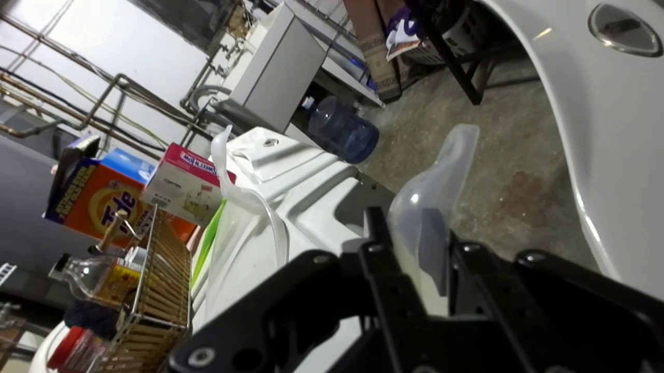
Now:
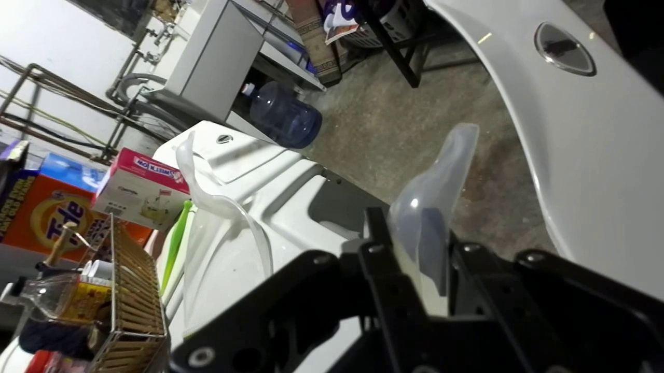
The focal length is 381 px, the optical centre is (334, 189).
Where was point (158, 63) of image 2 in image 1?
[228, 76]
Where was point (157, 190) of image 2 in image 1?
[200, 186]
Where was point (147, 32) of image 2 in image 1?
[220, 47]
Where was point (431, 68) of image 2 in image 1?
[495, 84]
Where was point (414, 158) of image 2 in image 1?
[470, 177]
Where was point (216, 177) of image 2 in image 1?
[256, 177]
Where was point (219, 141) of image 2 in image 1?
[265, 144]
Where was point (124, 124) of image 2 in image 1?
[193, 132]
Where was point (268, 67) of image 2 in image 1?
[329, 83]
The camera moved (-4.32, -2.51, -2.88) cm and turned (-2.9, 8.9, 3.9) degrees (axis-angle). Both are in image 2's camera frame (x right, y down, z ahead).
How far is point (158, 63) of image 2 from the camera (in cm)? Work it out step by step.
In image 1: (228, 76)
Lens distortion: small
With the camera's turn undone = (228, 76) rotated by (2.9, -8.9, -3.9) degrees = (149, 57)
Shift in x = 149 - 158 = -9 px, too small to triangulate
Depth: about 235.4 cm
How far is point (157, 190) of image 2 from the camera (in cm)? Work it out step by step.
In image 1: (200, 186)
Lens distortion: small
With the camera's turn undone = (200, 186) rotated by (2.9, -8.9, -3.9) degrees = (128, 178)
Shift in x = 128 - 157 = -29 px
Pixels from centre = 128 - 334 = -206 px
Depth = (focal length * move right - pixels from centre * move ahead) / shift = (381 * (-4.32) - (-206) * (-2.88)) / (-29) = (-1645.92 - 593.28) / (-29) = -2239.2 / (-29) = 77.2 cm
